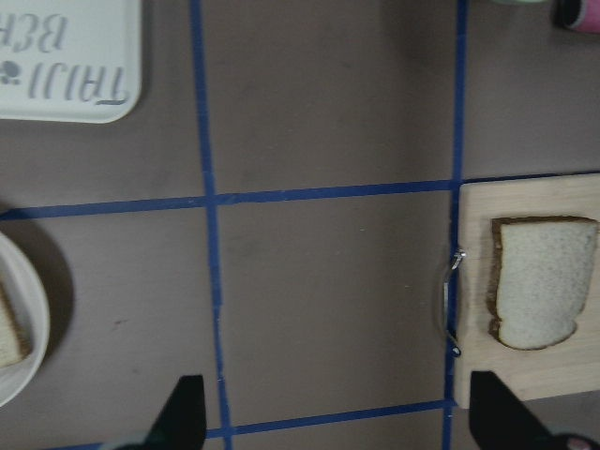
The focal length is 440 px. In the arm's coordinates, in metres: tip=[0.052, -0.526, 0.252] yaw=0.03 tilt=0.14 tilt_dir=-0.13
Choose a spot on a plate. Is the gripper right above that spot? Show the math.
Plate: pixel (22, 283)
Where the gripper would land: (276, 250)
Offset right in the image ≈ -0.232 m
Offset up in the image ≈ -0.019 m
Image right, in the arm's axes = (cos(yaw), sin(yaw)) = (cos(0.03), sin(0.03)) = (1.000, 0.030)
Image up, in the arm's axes = (-sin(yaw), cos(yaw)) = (-0.030, 1.000)
Move = offset right × image right + offset up × image up = -0.232 × (1.000, 0.030) + (-0.019) × (-0.030, 1.000) = (-0.231, -0.026) m
Target = tip + move = (0.052, -0.526) + (-0.231, -0.026) = (-0.179, -0.552) m
Length of the move = √((-0.231)² + (-0.026)²) = 0.232 m
Lined up (within 0.02 m)? 0.232 ≥ 0.02, so no
